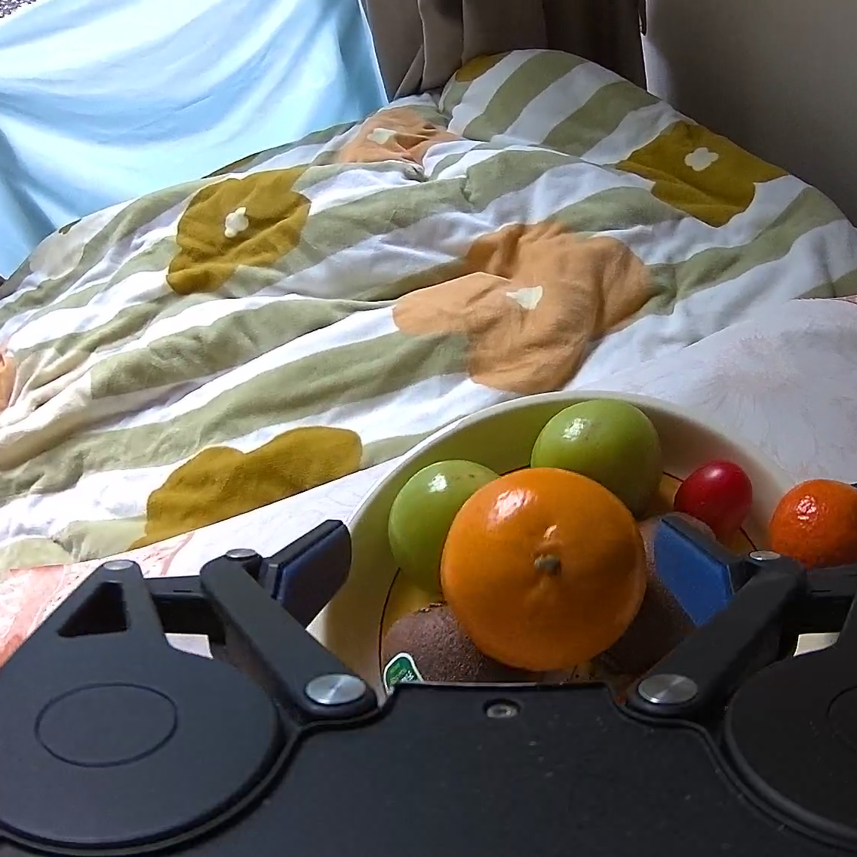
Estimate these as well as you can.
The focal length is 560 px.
If the cherry tomato at (718, 494) is the target, which direction of camera turn would worsen the aim, right or left?
[a] left
[b] right
a
Want the cherry tomato at (718, 494) farther from the image centre? Push it from which side, right or left?
[a] right
[b] left
b
